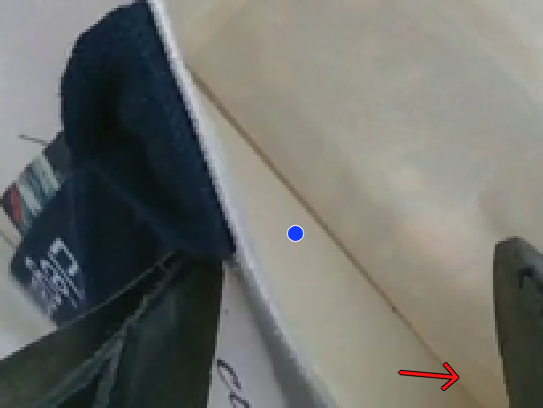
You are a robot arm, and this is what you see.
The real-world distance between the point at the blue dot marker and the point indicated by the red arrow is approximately 0.116 metres.
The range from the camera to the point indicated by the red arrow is 0.404 metres.
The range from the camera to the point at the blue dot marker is 0.383 metres.
